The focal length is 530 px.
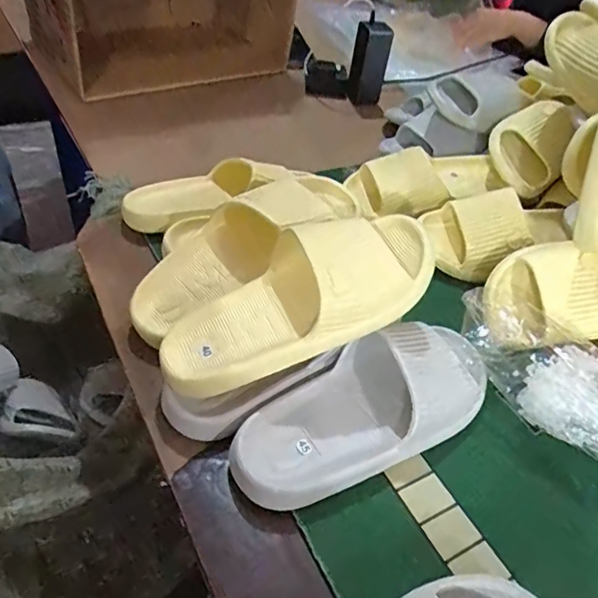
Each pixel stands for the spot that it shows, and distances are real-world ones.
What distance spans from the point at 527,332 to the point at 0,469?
1.713 ft

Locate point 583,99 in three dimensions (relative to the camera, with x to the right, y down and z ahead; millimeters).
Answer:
(358, -251, 667)

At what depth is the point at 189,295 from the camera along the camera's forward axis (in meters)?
0.510

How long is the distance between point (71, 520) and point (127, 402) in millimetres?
176

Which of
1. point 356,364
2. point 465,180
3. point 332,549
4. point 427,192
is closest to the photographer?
point 332,549

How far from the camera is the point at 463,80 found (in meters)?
0.812

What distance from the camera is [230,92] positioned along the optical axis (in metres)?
1.027

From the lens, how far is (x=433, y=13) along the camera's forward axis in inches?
58.47

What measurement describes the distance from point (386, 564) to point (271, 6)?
1.031m

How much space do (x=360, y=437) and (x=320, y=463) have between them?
44mm

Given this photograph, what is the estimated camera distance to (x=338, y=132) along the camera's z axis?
0.953 m

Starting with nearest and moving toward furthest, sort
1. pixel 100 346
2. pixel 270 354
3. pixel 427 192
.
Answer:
1. pixel 270 354
2. pixel 427 192
3. pixel 100 346

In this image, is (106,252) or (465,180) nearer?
(106,252)

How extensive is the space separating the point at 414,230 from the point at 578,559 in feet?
0.989

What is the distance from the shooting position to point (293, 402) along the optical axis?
1.444ft

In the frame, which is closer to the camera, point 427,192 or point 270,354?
point 270,354

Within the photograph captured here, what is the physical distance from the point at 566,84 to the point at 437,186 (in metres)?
0.208

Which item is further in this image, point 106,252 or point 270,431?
point 106,252

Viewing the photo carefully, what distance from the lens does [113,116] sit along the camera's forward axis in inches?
37.62

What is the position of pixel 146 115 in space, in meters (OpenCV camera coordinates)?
(-0.279, -0.335, 0.971)

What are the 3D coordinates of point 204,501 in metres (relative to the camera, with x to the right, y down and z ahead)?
(-0.074, 0.158, 0.413)

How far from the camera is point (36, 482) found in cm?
54.8

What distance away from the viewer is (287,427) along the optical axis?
42.7 cm
